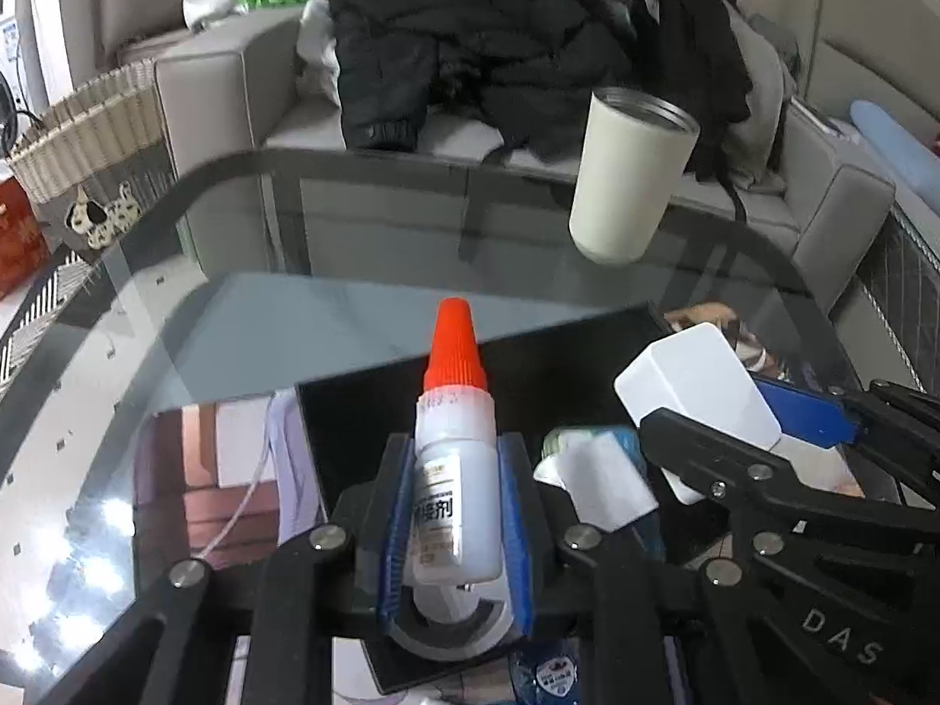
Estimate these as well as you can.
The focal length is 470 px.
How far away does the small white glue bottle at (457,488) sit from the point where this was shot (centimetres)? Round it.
11 centimetres

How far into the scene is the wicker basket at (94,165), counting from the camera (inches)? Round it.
28 inches

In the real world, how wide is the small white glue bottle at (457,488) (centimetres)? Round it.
2 centimetres

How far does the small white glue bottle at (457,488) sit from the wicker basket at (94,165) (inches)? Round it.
41 inches

